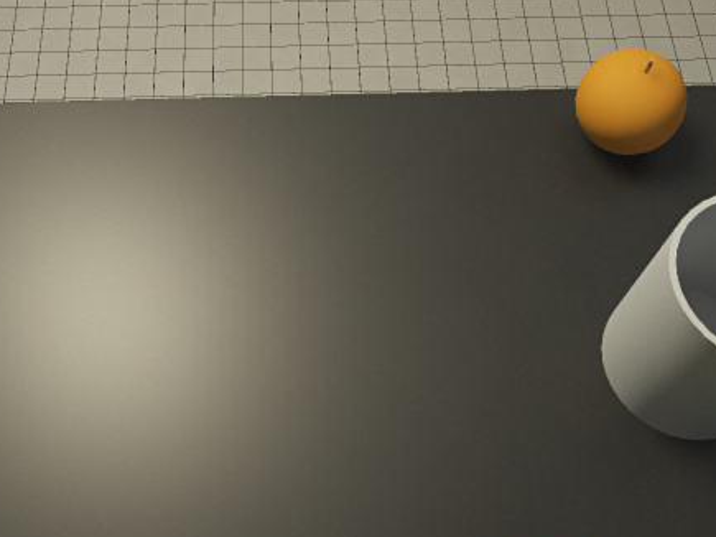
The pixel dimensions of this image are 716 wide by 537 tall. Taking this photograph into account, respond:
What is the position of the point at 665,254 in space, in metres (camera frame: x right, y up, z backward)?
(0.135, 0.006, -0.425)

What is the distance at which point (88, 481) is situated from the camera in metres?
0.464

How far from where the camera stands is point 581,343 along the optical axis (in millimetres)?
510

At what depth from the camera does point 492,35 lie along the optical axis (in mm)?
1482

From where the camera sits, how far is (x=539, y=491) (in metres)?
0.475

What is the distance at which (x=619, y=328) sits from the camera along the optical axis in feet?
1.578

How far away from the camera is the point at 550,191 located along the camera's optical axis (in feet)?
1.804

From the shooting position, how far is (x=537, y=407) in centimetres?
49.4

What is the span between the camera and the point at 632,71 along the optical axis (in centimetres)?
52.2

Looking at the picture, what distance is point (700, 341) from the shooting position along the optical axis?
409mm
